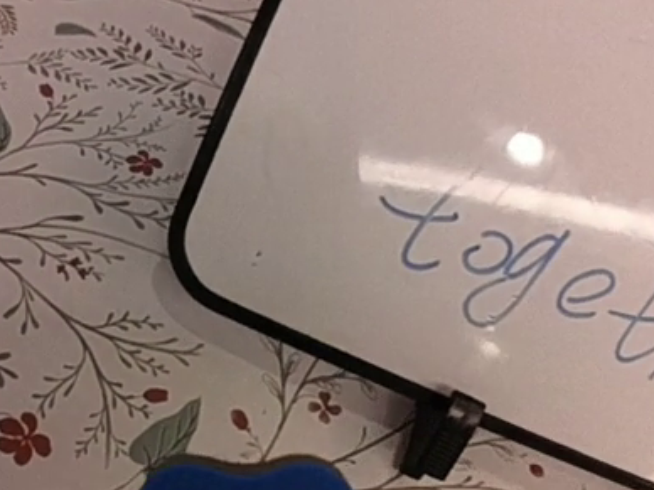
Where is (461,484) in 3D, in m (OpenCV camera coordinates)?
(0.055, 0.093, 0.211)

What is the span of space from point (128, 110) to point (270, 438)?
16.0 cm

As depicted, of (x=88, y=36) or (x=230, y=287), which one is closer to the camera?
(x=230, y=287)

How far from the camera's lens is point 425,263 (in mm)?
191

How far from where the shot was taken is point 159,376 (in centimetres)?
19.3

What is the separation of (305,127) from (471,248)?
68 millimetres

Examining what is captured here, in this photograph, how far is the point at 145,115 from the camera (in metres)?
0.251

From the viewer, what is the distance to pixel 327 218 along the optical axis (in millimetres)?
190

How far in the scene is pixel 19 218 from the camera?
0.669 feet

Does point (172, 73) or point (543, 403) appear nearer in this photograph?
point (543, 403)

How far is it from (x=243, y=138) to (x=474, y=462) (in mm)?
154

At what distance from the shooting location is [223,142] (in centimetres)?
18.7

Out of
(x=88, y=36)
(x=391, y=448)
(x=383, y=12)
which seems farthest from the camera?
(x=88, y=36)

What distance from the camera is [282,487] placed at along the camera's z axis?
8.4 centimetres

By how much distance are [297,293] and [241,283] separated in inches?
0.75

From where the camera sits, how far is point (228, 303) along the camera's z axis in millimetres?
193

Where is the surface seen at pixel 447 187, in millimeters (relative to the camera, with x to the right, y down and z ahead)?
(40, -19, 188)

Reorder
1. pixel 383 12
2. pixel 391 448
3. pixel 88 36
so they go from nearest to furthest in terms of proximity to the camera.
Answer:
pixel 383 12 < pixel 391 448 < pixel 88 36

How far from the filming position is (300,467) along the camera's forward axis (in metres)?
0.086

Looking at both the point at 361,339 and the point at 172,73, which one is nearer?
the point at 361,339

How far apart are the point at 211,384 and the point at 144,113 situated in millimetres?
131

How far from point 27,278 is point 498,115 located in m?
0.177

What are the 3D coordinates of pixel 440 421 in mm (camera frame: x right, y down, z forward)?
(40, 60, 190)
